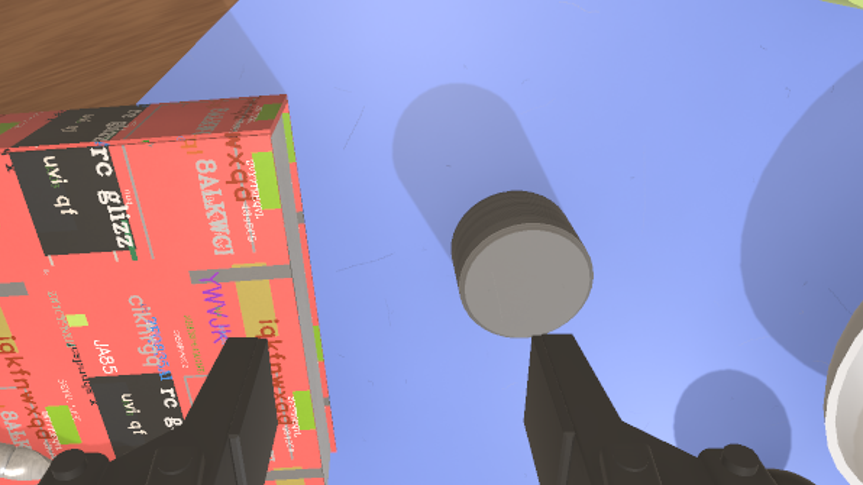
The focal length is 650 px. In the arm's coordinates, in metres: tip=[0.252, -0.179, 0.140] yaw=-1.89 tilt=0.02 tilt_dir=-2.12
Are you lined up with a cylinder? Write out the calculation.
Cylinder: at (520, 265)
Spot straight below the gripper: (391, 209)
Error right in the image ≈ 0.034 m
Error up in the image ≈ -0.005 m
Image right, in the arm's axes = (cos(yaw), sin(yaw)) = (cos(-1.89), sin(-1.89)) = (-0.314, -0.949)
Image up, in the arm's axes = (-sin(yaw), cos(yaw)) = (0.949, -0.314)
Move = error right × image right + error up × image up = 0.034 × (-0.314, -0.949) + (-0.005) × (0.949, -0.314) = (-0.015, -0.031) m
Target = tip + move = (0.252, -0.179) + (-0.015, -0.031) = (0.237, -0.210) m
Length of the move = √((-0.015)² + (-0.031)²) = 0.034 m
Lined up (within 0.02 m)? 0.034 ≥ 0.02, so no
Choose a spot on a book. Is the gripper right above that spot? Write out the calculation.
Book: at (80, 297)
Spot straight below the gripper: (391, 209)
Error right in the image ≈ -0.084 m
Error up in the image ≈ -0.008 m
Image right, in the arm's axes = (cos(yaw), sin(yaw)) = (cos(-1.89), sin(-1.89)) = (-0.314, -0.949)
Image up, in the arm's axes = (-sin(yaw), cos(yaw)) = (0.949, -0.314)
Move = error right × image right + error up × image up = -0.084 × (-0.314, -0.949) + (-0.008) × (0.949, -0.314) = (0.019, 0.082) m
Target = tip + move = (0.252, -0.179) + (0.019, 0.082) = (0.271, -0.097) m
Length of the move = √(0.019² + 0.082²) = 0.084 m
Lined up (within 0.02 m)? 0.084 ≥ 0.02, so no
